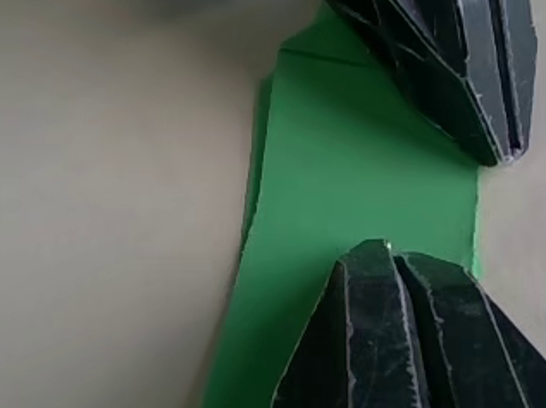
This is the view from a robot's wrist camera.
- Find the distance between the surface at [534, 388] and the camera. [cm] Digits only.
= 6.5
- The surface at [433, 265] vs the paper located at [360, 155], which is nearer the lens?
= surface at [433, 265]
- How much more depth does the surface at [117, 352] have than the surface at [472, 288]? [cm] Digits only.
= 2.3
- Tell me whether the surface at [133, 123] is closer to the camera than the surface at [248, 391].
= no
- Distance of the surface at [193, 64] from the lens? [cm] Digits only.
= 12.8
